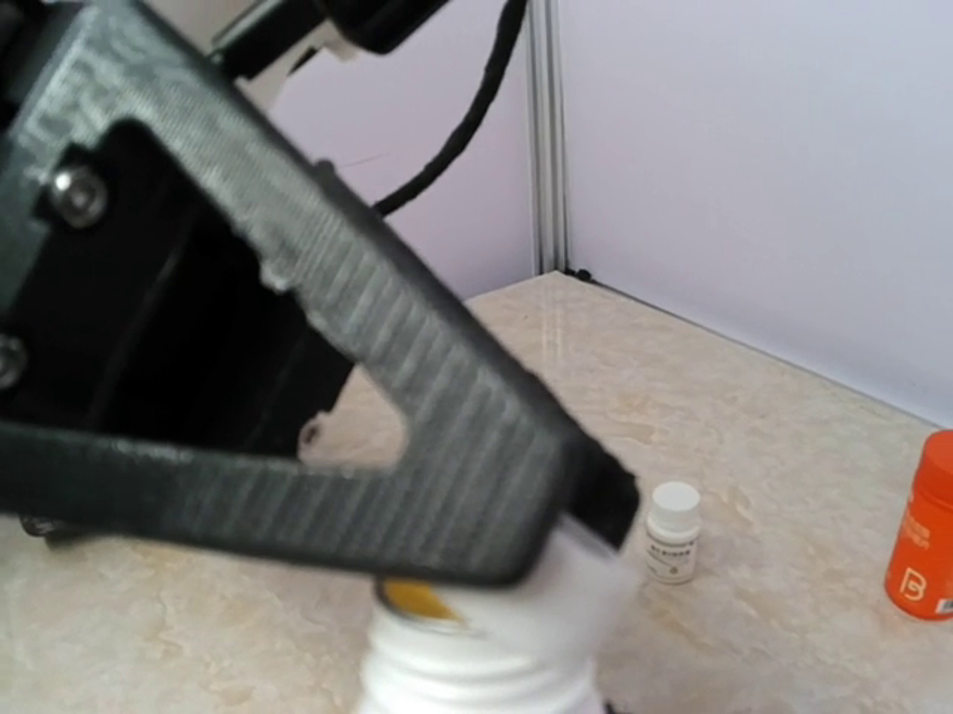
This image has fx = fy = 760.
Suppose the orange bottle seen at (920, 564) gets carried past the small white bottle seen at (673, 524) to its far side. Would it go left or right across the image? Left.
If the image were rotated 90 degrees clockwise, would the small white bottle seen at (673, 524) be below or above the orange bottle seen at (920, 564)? Above.
